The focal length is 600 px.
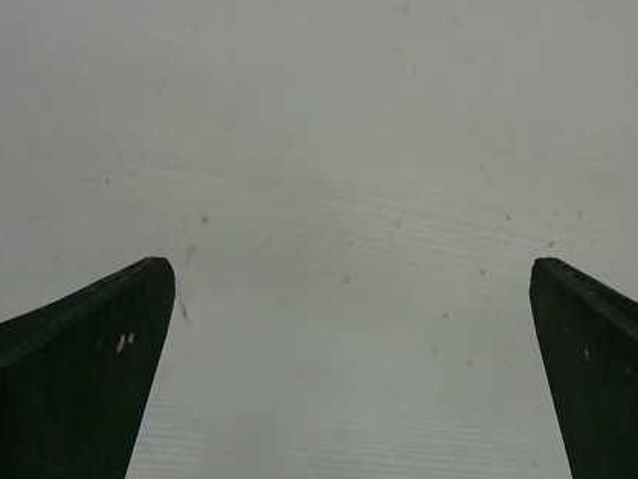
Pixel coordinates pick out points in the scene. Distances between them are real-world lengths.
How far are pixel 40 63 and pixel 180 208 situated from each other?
0.12 metres

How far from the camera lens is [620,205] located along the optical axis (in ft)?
1.26

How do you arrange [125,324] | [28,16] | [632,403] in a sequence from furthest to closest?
[28,16] → [125,324] → [632,403]

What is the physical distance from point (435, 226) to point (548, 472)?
0.17 m

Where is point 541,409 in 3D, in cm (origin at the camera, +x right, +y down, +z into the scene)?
(13.7, 10.5, 36.2)

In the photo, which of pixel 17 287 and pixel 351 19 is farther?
pixel 351 19

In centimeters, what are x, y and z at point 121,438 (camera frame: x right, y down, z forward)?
(-4.0, 4.0, 12.7)

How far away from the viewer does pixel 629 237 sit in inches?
14.98

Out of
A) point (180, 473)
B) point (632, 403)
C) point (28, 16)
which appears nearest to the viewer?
point (632, 403)

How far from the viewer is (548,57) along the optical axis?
394 mm

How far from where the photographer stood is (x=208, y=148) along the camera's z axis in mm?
370

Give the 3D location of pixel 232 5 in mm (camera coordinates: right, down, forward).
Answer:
(-55, -152, 383)

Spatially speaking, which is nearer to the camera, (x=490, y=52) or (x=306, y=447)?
(x=306, y=447)

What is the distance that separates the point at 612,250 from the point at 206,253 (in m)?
0.26

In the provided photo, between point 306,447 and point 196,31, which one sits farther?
point 196,31

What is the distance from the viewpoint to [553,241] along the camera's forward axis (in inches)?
14.83

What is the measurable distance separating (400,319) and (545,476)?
0.13m

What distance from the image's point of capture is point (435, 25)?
39.1cm

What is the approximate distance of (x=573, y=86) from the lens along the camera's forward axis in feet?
1.29

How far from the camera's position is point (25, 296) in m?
0.35

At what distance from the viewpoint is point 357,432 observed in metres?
0.35

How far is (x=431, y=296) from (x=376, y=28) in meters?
0.18

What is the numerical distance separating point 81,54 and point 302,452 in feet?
0.90
